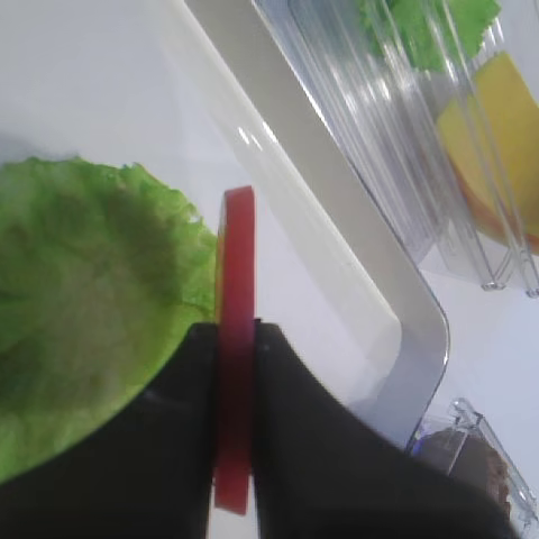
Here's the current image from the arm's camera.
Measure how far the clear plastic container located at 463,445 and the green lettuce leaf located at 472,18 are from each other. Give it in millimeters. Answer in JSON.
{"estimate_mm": 215}
